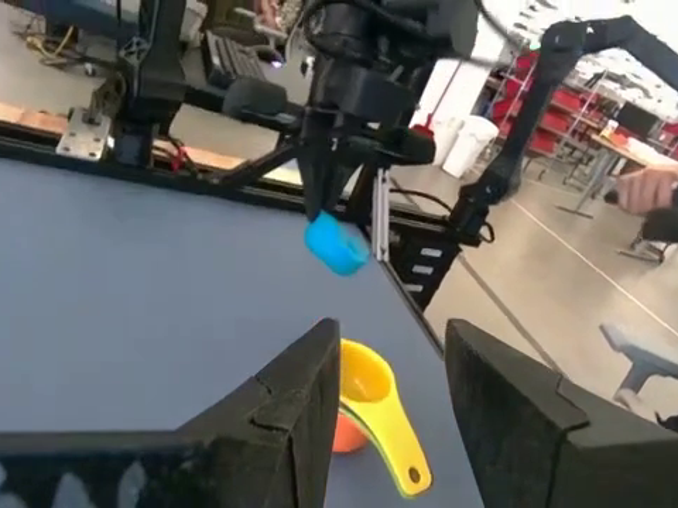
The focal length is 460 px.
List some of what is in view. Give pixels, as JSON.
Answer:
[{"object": "teal cup", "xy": [336, 246]}]

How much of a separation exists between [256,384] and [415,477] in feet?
0.933

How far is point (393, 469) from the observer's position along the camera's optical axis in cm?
30.6

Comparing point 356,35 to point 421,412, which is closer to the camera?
point 356,35

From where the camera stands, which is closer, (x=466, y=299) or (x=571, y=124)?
(x=466, y=299)

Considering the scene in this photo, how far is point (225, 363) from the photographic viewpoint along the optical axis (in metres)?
0.416

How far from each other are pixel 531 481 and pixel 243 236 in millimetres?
574

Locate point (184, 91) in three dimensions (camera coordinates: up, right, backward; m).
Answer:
(0.211, -0.200, -0.599)

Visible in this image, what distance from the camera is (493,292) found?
9.041ft

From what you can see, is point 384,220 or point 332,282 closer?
point 332,282

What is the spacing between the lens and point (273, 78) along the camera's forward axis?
3.952ft

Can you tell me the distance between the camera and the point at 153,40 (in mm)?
552

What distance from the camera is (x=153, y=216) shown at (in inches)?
22.74

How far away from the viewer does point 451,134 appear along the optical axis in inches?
170.64

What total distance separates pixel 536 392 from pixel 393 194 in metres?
0.834

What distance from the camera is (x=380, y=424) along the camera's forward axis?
1.071 feet

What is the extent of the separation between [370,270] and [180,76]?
36.0 centimetres

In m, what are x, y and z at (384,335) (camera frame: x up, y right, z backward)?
(-0.096, 0.054, -0.537)
